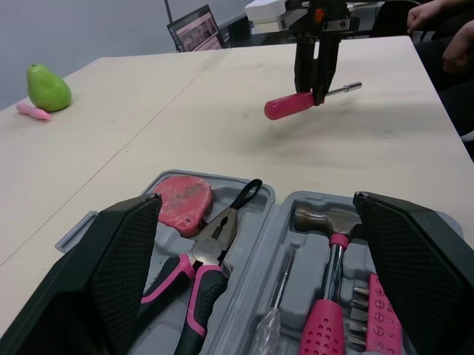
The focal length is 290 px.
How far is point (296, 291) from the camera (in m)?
0.177
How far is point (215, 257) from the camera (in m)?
0.203
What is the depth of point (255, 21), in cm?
26.8
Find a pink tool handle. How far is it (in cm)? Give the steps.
Pixel: (323, 332)
Endpoints: (304, 327), (343, 327)
Size in the image = 343 − 304 = 39 px
True size ≈ 2.0 cm
Distance from the camera = focal length × true size / size in the image = 290 × 2.0 / 39 = 14.9 cm
